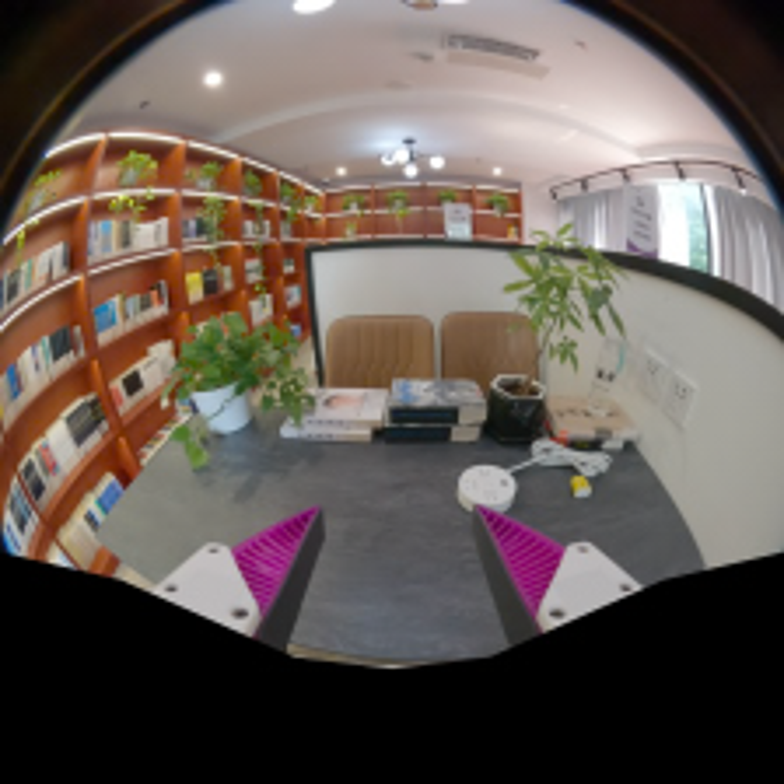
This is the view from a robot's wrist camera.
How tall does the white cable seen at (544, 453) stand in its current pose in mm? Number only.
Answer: 39
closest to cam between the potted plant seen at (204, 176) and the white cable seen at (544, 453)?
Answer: white cable
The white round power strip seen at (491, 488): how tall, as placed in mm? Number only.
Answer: 31
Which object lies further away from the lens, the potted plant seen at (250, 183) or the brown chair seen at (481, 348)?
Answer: potted plant
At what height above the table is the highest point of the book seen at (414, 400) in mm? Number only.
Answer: 89
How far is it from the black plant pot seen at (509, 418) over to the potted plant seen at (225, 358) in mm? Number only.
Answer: 614
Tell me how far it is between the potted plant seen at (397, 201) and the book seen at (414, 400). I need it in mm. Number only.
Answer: 4578
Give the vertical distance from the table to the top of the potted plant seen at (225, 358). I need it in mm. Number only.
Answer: 267
